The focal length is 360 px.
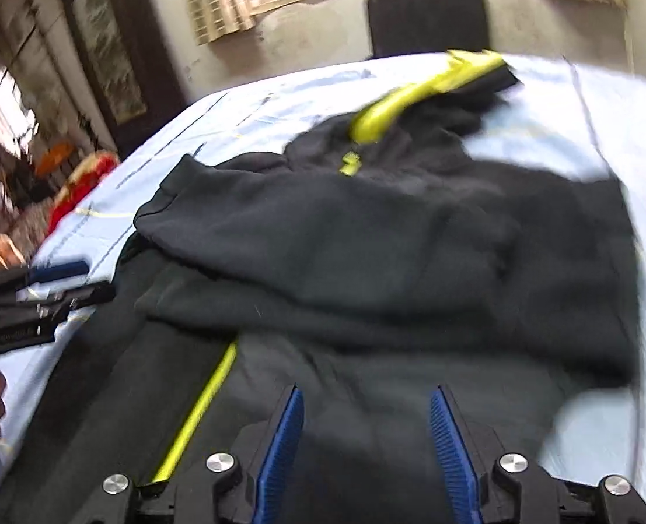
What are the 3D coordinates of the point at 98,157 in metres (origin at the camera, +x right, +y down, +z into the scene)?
(-1.054, -0.513, 1.392)

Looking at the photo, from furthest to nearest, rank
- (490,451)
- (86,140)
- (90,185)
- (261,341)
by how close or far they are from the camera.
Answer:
(86,140), (90,185), (261,341), (490,451)

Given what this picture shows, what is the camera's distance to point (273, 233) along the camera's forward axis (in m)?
0.221

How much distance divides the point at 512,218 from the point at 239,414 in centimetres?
18.0

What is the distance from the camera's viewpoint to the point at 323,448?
0.450ft

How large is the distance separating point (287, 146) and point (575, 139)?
0.281m

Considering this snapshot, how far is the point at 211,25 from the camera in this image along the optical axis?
1.160 m

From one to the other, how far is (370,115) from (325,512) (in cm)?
31.7

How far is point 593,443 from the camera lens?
103 mm

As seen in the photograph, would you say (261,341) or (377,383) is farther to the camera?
(261,341)

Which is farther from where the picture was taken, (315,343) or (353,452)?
(315,343)

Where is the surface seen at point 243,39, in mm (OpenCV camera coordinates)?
(-376, -995, 1350)

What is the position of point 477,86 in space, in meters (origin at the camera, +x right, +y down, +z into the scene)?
(0.146, -0.181, 0.304)

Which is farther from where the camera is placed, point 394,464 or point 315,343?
point 315,343

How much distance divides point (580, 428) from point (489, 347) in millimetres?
56

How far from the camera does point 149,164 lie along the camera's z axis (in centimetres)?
53.0

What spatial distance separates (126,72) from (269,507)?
1981 millimetres

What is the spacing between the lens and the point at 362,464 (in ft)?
0.416

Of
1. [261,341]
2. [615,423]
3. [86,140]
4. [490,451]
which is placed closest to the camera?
[490,451]

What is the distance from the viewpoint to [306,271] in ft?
0.625

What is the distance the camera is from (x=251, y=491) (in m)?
0.064

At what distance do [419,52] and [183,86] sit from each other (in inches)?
46.82

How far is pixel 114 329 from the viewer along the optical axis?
9.57 inches
